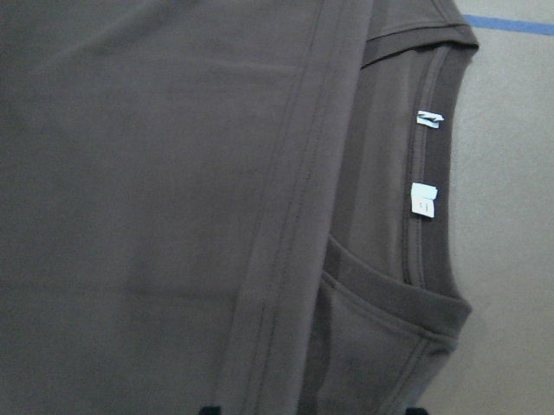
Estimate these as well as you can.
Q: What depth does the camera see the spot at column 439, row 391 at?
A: 0.183 metres
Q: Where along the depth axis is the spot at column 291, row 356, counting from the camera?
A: 0.192 metres
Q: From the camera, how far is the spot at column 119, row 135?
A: 0.249 metres
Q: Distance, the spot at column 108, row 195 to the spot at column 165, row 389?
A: 0.112 metres
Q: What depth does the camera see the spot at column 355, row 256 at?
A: 0.210 metres
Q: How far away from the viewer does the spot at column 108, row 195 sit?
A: 0.232 metres
